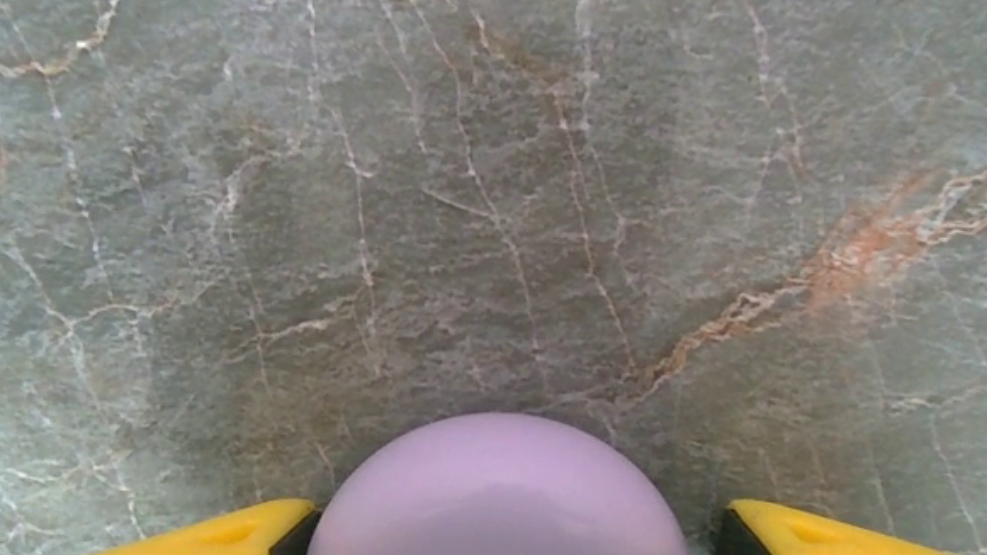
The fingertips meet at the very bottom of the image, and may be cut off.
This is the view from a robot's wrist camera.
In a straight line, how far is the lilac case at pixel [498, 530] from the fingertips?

1.9 cm

